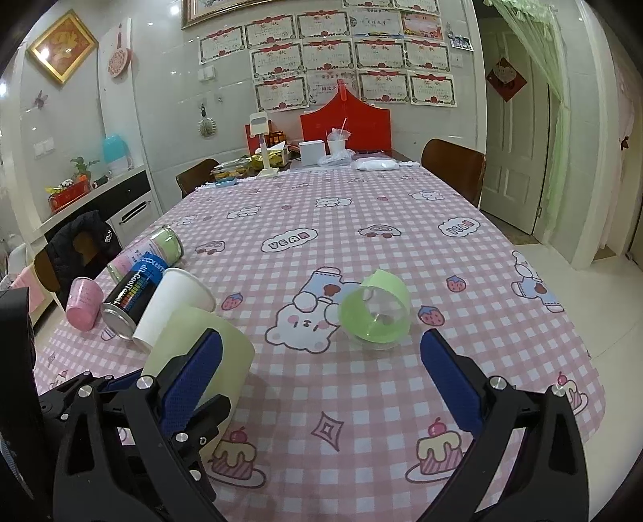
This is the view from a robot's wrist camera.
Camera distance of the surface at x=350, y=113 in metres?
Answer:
about 0.965m
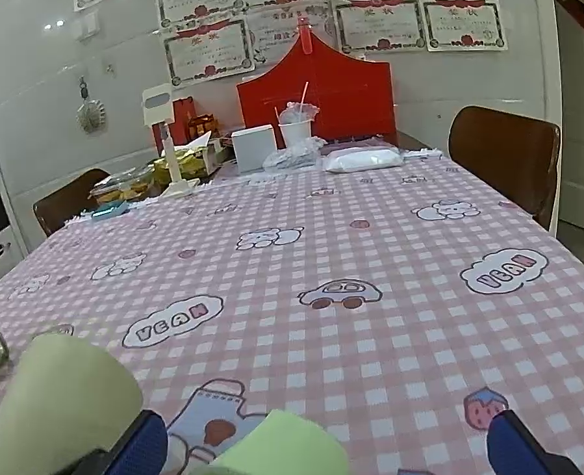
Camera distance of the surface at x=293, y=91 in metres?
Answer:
about 1.036m
